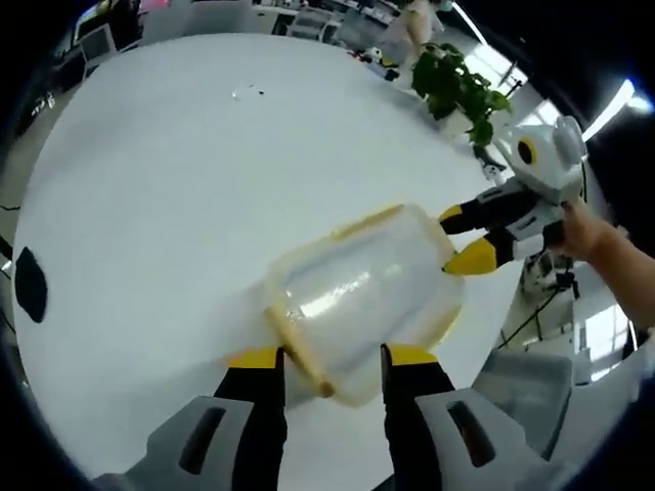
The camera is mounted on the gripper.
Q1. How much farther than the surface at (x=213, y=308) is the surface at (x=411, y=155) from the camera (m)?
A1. 0.247 meters

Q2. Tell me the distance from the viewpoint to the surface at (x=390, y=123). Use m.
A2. 0.441 meters

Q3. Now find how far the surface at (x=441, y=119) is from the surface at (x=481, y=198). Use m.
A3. 0.510 meters

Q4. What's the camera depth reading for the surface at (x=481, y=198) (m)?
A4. 0.200 meters

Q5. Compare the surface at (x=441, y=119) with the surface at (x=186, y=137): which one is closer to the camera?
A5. the surface at (x=186, y=137)

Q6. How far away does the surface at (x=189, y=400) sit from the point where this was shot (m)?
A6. 0.113 meters

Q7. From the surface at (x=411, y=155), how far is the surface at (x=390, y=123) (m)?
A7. 0.112 meters

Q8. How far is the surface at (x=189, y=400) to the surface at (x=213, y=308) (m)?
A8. 0.087 meters

